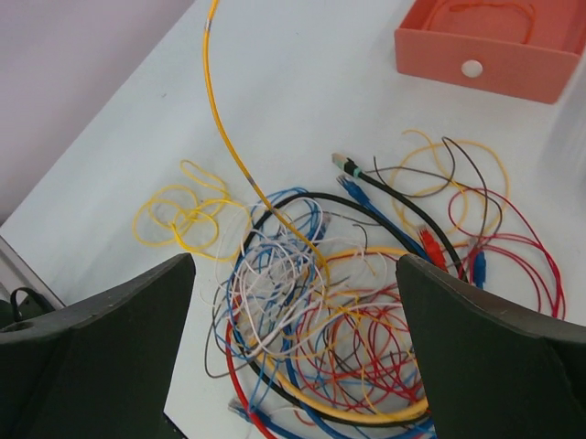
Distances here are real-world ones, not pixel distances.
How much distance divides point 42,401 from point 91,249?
0.490 metres

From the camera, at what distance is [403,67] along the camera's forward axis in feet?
1.459

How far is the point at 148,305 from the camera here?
104 millimetres

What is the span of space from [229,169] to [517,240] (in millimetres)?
342

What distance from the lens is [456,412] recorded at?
93mm

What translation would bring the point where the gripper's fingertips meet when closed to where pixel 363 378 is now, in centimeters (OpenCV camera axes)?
(6.1, 12.4, 17.2)

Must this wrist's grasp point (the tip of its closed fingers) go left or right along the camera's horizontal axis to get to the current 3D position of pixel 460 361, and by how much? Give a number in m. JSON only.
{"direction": "right", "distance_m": 0.043}

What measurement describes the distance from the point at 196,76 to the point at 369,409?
525mm

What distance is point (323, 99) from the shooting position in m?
0.477

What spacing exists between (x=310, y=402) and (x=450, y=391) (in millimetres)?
238

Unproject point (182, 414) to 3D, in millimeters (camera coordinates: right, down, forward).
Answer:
(-118, 199, 366)

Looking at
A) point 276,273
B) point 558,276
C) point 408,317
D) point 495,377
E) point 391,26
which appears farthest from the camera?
point 391,26

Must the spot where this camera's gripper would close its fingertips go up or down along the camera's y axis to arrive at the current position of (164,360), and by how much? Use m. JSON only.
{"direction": "down", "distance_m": 0.029}

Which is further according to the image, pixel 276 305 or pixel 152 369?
pixel 276 305

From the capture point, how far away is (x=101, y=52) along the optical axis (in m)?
0.612

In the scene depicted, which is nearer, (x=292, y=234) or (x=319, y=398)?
(x=319, y=398)

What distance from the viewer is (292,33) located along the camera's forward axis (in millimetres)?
548

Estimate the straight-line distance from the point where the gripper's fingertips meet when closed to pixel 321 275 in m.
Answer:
0.232

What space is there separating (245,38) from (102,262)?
0.405 meters

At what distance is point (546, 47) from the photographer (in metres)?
0.412

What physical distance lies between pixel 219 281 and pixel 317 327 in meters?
0.130

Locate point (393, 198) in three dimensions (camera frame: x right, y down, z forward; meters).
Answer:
(0.105, -0.025, 0.393)

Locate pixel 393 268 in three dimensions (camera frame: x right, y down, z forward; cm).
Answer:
(9.7, 4.7, 36.1)

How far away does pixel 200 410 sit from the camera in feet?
1.189

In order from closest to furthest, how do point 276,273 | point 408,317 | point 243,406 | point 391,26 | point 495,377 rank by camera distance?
1. point 495,377
2. point 408,317
3. point 243,406
4. point 276,273
5. point 391,26

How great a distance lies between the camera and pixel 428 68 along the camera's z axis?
1.396 ft

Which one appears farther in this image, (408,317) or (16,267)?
(16,267)
